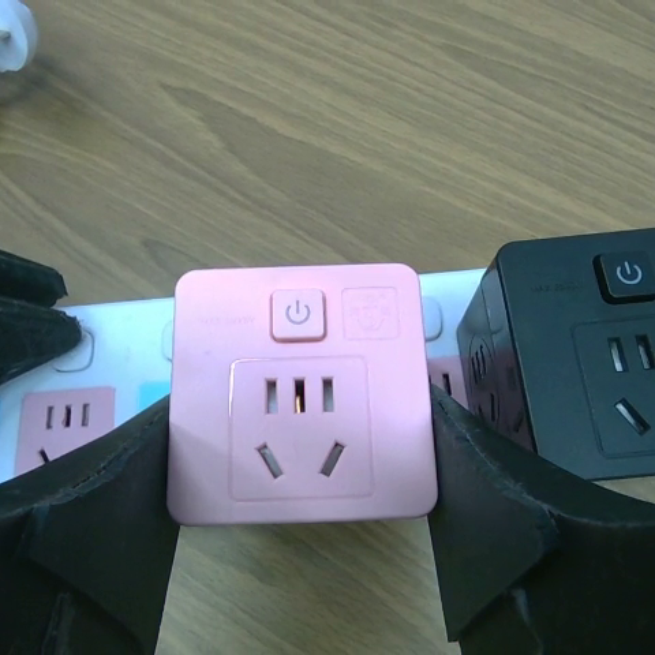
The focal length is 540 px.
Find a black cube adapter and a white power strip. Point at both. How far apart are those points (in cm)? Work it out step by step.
Black cube adapter: at (609, 347), depth ≈ 12.7 cm
White power strip: at (66, 403), depth ≈ 18.8 cm
Difference in the image plane ≈ 15.9 cm
Depth difference = 18.8 - 12.7 = 6.1 cm
Distance = sqrt(difference in the image plane^2 + depth difference^2) = sqrt(15.9^2 + 6.1^2) = 17.0 cm
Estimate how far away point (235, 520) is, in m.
0.111
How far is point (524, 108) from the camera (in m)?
0.250
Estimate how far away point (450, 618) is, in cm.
11.0
